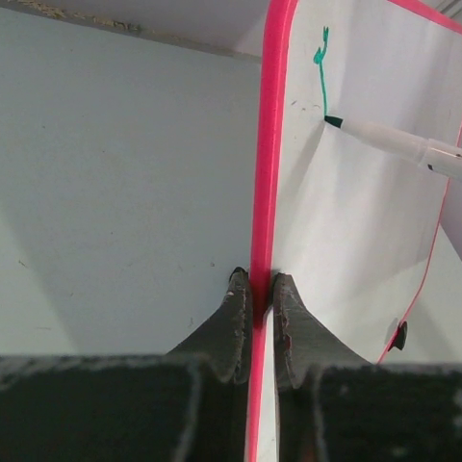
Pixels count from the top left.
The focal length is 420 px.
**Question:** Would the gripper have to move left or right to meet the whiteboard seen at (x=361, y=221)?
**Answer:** right

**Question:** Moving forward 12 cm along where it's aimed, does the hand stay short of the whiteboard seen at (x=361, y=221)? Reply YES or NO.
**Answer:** NO

